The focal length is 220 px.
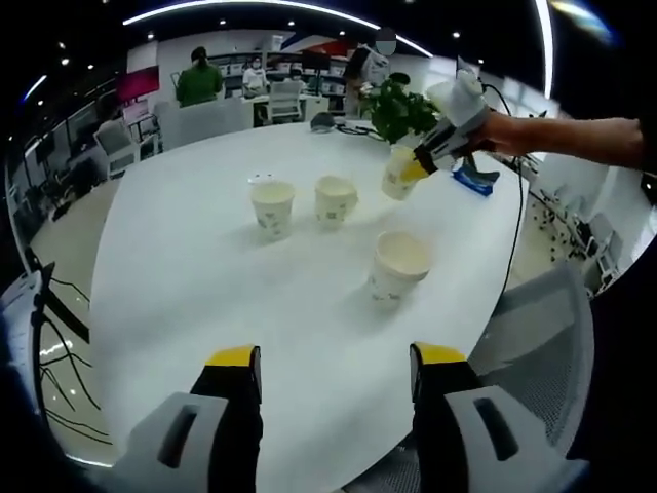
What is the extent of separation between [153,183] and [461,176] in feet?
3.656

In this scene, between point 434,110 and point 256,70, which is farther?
point 256,70

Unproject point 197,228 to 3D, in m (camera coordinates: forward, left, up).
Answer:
(0.380, 0.281, 0.039)

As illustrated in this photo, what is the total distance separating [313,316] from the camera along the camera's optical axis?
0.930 ft

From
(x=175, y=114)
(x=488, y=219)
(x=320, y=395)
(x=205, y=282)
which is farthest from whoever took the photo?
(x=175, y=114)

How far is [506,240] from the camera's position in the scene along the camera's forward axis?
48.4 centimetres

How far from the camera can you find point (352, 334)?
0.271 metres

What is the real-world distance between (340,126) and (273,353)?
114.5cm

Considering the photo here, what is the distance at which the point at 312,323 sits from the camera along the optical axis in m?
0.277

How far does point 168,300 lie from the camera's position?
0.259 meters

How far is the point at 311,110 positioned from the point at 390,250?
295.4 centimetres

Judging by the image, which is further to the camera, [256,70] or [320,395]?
[256,70]

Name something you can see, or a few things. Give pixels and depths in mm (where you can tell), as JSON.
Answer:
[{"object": "green plant", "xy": [395, 107], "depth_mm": 659}, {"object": "grey chair", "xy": [544, 330]}, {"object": "worktop", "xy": [204, 288], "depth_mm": 288}]

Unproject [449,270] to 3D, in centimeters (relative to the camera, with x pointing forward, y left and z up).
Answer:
(37.5, -21.9, -4.4)

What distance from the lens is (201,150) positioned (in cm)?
70.9

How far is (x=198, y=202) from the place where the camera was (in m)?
0.444

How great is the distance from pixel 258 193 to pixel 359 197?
263 mm

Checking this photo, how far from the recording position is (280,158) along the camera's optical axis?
663 mm
